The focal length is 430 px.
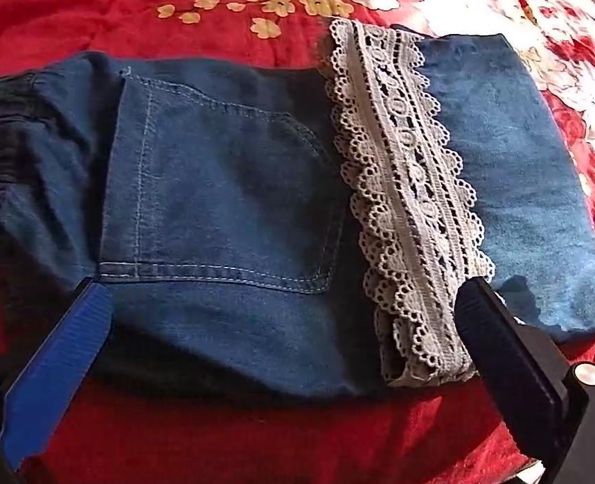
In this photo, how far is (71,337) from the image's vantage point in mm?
86

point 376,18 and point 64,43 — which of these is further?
point 376,18

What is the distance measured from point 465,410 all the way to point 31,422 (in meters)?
0.192

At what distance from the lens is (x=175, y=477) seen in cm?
16.2

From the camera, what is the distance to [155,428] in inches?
6.32

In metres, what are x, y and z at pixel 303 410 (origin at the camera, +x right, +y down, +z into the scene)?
(0.003, 0.074, 0.176)

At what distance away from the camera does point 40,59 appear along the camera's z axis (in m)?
0.228

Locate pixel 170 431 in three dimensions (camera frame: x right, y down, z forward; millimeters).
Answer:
(-51, 81, 162)

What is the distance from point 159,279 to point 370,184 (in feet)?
0.340

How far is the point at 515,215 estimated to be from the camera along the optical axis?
216mm

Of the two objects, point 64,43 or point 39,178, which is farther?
point 64,43

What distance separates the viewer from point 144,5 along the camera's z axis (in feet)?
0.890

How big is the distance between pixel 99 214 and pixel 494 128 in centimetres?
22.4

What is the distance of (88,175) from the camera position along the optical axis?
15.0 centimetres

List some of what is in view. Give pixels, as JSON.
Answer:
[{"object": "white lace trim band", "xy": [411, 197]}]

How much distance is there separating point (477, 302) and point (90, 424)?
0.154 meters

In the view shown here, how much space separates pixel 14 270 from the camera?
0.441 feet

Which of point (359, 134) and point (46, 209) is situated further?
point (359, 134)
